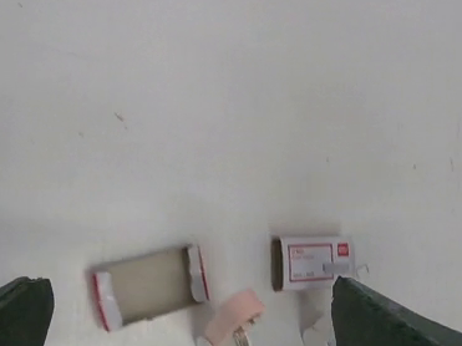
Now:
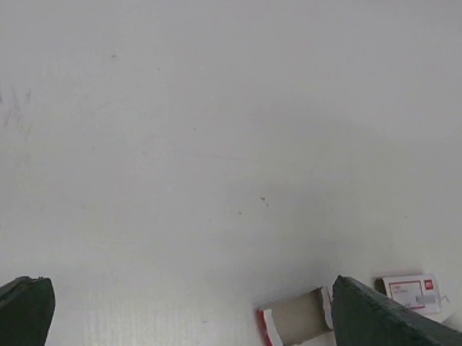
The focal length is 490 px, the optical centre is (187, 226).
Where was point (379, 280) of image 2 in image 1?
[276, 241]
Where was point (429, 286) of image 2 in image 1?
[342, 252]
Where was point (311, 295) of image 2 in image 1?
[177, 256]
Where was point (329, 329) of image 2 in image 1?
[195, 302]
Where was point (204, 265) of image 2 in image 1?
[15, 207]
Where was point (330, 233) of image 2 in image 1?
[215, 174]
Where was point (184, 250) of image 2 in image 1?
out of view
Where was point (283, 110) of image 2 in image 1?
out of view
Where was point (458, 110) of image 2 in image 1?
[416, 28]
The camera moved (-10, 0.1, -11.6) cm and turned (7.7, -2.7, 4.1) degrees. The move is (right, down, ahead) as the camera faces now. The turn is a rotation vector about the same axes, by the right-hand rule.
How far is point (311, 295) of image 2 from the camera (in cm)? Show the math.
In image 1: (177, 256)
Lens distortion: small
Without the rotation = (177, 256) rotated by (-7.7, 2.7, -4.1) degrees = (205, 323)
Shift in x = 205 - 311 = -106 px
Pixels from centre = 205 - 187 = 18 px
Depth = (focal length · move right - pixels from centre · move ahead) / shift = (490 · (-10) - 18 · (-11.6)) / (-106) = (-4900 - (-208.8)) / (-106) = -4691.2 / (-106) = 44.3 cm
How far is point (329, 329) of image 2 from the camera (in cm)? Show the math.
In image 1: (195, 302)
Lens distortion: small
Without the rotation = (195, 302) rotated by (-7.7, 2.7, -4.1) degrees = (227, 370)
Shift in x = 227 - 329 = -102 px
Pixels from centre = 227 - 187 = 40 px
Depth = (focal length · move right - pixels from centre · move ahead) / shift = (490 · (-10) - 40 · (-11.6)) / (-102) = (-4900 - (-464)) / (-102) = -4436 / (-102) = 43.5 cm
